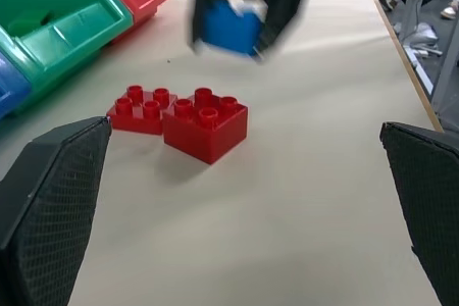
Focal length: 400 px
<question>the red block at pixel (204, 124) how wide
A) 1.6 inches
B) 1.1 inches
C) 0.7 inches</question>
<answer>A)</answer>
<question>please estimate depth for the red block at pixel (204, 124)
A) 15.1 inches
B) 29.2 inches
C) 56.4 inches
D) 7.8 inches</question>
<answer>D)</answer>
